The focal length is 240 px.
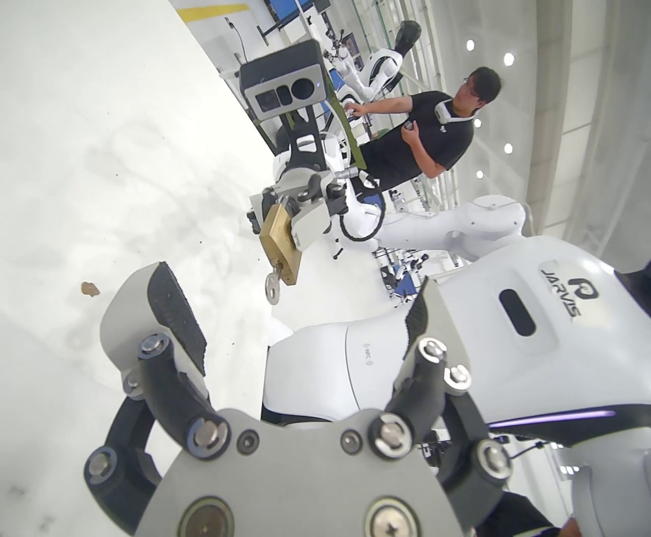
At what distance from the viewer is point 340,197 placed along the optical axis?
0.199 meters

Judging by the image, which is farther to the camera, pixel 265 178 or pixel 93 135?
pixel 265 178

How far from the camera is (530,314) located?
0.299m

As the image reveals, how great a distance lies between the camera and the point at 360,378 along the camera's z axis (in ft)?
1.357

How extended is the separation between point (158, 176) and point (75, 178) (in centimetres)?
9.8

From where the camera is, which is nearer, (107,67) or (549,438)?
(107,67)

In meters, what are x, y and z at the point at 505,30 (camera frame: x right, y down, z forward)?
(3.104, -3.788, 3.365)

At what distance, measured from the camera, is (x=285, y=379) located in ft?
1.539

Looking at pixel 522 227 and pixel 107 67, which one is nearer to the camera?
pixel 107 67

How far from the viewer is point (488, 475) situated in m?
0.056

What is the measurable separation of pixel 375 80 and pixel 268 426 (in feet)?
8.705

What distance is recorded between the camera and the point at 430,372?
0.073 m

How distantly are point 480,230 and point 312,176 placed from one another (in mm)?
440

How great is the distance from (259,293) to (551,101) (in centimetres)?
570.7

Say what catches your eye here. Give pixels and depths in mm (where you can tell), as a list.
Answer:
- small brown crumb (90, 289): 193 mm
- silver key (272, 288)
- brass padlock (280, 243): 146 mm

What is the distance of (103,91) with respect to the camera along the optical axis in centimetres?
25.3

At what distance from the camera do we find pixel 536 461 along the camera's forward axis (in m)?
3.370

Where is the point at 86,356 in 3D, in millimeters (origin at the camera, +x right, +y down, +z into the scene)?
(-169, 65, 175)
